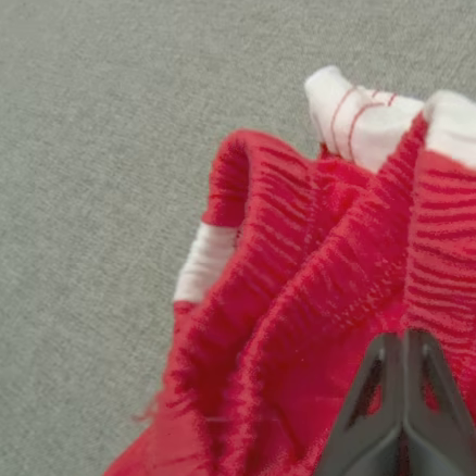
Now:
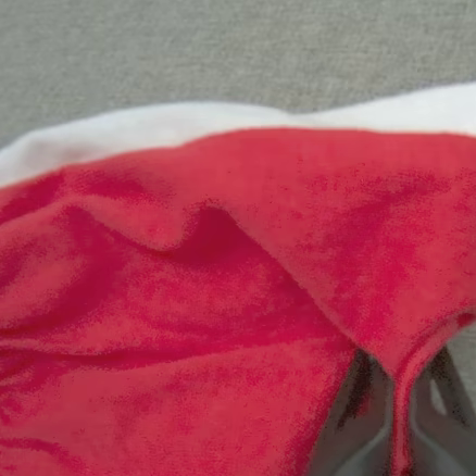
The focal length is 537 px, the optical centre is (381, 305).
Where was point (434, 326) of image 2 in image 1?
moved
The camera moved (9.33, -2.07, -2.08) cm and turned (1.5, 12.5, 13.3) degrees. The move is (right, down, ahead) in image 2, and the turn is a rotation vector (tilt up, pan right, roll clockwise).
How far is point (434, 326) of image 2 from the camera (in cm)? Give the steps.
Match in image 1: it moved, so can't triangulate
Estimated depth ≈ 9.3 cm
